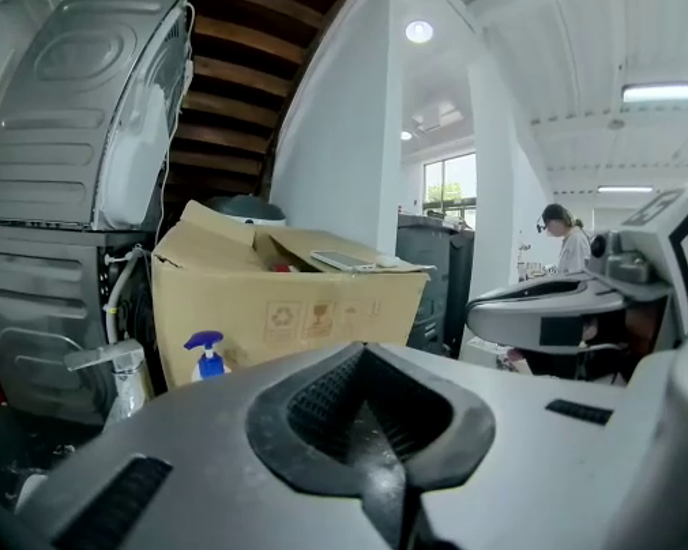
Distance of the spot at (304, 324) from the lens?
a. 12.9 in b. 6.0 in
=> a.
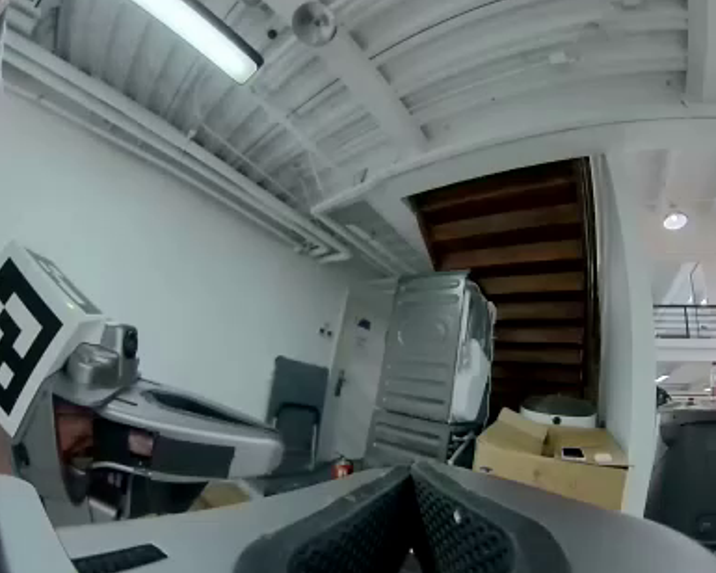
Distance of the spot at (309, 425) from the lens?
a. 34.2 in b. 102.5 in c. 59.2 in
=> b.
